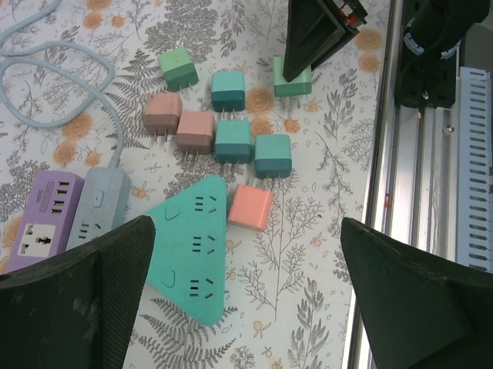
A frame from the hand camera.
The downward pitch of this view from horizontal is 72°.
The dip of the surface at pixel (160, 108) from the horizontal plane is 7°.
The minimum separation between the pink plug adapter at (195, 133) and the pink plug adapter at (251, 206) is 0.058 m.
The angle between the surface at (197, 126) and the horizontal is 3°.
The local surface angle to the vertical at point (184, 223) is 81°.
